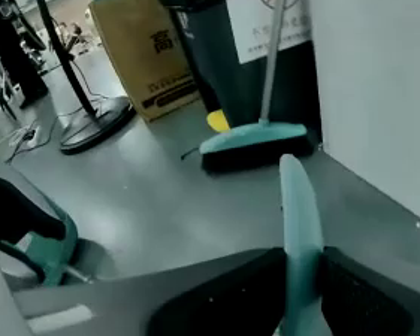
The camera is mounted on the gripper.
how far away is the broom at column 253, row 145 from the camera in this shot
(in centimeters) Digits only. 53
Which one's further back, the spot at pixel column 383, row 230 or the teal handle grip at column 298, row 273? spot at pixel column 383, row 230
How far off is the spot at pixel column 223, row 135 from whoever took this picture, in centimeters? Digits only. 54
What's the distance to the spot at pixel column 103, row 178 from the camera position, in centimeters? Digits only. 81
Please verify whether the lens is less than 66 centimetres from the spot at pixel column 271, row 99. (yes/no) yes
what's the real distance the broom at column 253, row 145 to the spot at pixel column 271, row 99
(in centimeters) Digits only. 12
